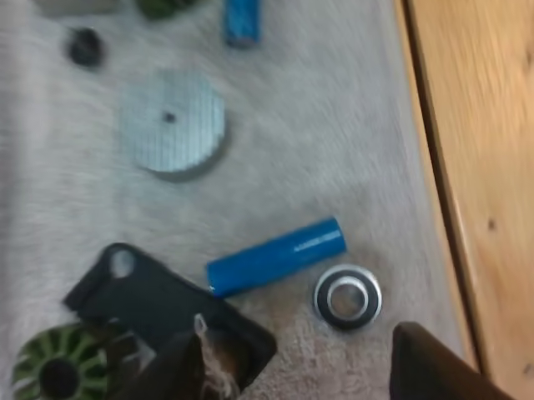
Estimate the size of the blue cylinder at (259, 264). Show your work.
Physical span ≈ 6.2 cm
Edges: (209, 283), (342, 234)
Span in the image = √((342 - 209)² + (283 - 234)²) = 142 px
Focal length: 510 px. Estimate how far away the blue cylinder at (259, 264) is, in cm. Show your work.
Distance = focal length × physical span / span in the image = 510 × 6.2 / 142 = 22.3 cm
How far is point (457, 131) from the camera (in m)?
0.240
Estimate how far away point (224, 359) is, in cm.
21.5
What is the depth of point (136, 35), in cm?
25.5
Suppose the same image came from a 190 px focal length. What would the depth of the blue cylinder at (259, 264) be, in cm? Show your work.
Distance = focal length × physical span / span in the image = 190 × 6.2 / 142 = 8.3 cm
